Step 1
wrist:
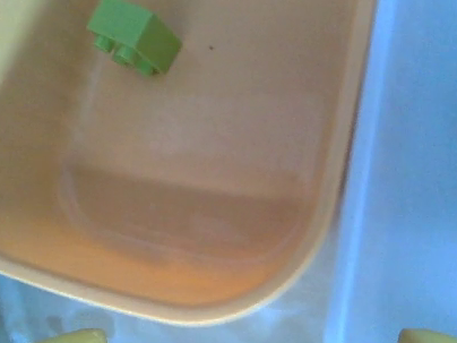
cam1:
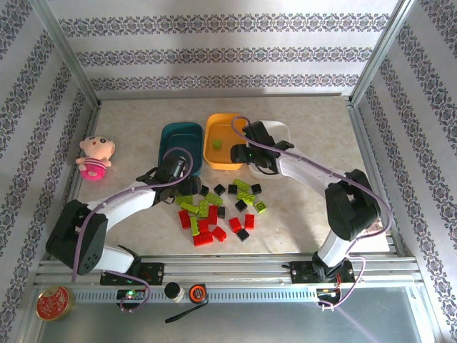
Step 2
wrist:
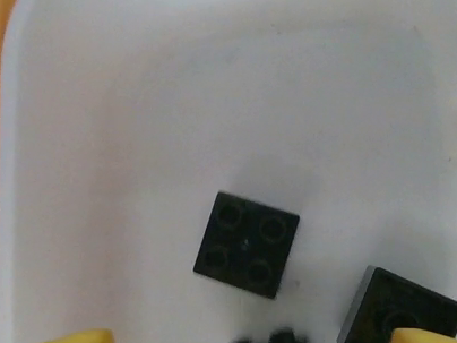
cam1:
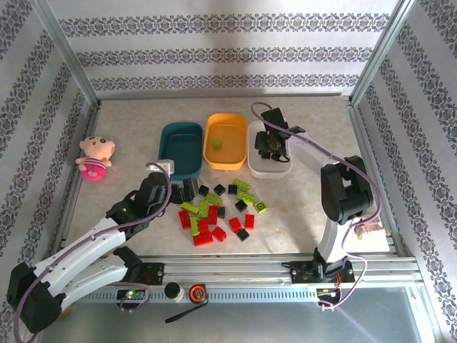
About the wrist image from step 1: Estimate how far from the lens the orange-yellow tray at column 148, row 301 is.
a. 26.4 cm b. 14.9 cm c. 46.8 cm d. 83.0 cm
b. 14.9 cm
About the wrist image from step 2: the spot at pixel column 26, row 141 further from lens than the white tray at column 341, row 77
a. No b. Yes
a. No
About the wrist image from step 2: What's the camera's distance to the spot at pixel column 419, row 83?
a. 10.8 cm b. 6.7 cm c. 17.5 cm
c. 17.5 cm
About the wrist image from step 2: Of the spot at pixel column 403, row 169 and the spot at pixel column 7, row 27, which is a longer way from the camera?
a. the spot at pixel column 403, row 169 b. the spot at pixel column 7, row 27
a. the spot at pixel column 403, row 169
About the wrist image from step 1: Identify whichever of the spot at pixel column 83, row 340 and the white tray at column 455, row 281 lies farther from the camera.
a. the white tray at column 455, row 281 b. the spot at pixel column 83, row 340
a. the white tray at column 455, row 281
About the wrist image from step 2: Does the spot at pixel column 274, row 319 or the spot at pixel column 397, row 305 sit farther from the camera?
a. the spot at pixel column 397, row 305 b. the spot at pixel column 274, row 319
b. the spot at pixel column 274, row 319
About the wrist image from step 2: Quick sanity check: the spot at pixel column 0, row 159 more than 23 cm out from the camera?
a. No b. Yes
a. No
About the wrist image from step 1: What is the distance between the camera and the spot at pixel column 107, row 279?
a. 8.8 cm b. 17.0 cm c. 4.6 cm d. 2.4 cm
b. 17.0 cm
